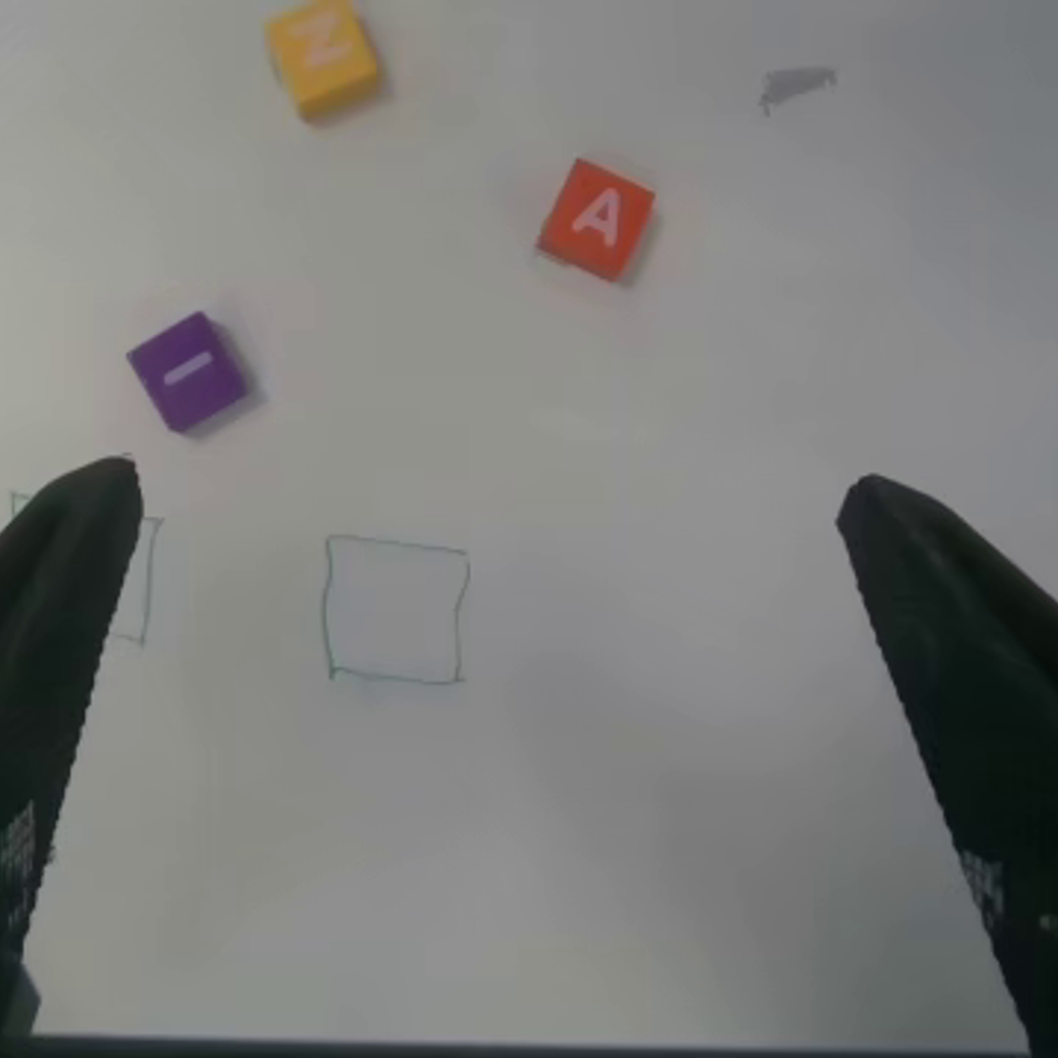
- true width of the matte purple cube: 1.2 in
